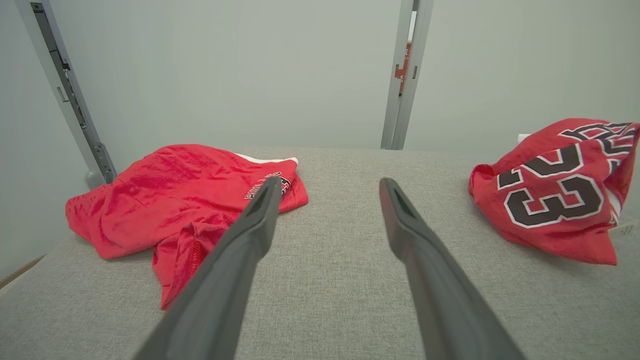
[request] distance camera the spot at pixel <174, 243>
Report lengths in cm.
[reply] 22.9 centimetres from the camera.
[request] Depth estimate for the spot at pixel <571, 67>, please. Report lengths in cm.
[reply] 66.1 centimetres or so.
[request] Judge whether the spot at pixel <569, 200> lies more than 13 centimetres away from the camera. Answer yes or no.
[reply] yes
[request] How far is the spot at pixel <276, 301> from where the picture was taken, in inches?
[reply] The camera is 8.3 inches from the spot at pixel <276, 301>.
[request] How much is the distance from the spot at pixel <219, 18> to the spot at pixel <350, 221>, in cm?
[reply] roughly 65.0 centimetres
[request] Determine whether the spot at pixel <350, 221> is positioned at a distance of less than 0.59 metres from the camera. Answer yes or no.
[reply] yes
